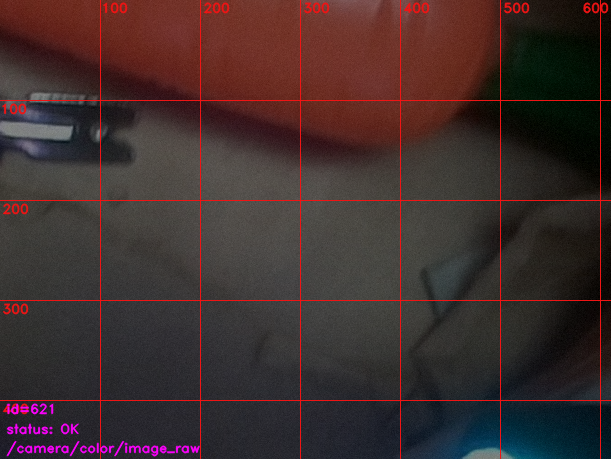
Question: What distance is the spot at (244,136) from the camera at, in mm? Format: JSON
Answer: {"result_mm": 91}

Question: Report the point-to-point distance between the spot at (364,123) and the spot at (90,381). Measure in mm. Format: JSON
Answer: {"result_mm": 56}

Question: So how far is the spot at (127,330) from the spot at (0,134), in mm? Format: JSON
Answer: {"result_mm": 35}

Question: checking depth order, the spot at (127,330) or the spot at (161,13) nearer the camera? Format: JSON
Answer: {"result": "spot at (161,13)"}

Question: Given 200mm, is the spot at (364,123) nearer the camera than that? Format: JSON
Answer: {"result": true}

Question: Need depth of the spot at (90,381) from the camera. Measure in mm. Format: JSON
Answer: {"result_mm": 89}

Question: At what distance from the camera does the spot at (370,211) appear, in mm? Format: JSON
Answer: {"result_mm": 96}

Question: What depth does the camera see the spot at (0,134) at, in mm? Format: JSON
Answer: {"result_mm": 81}

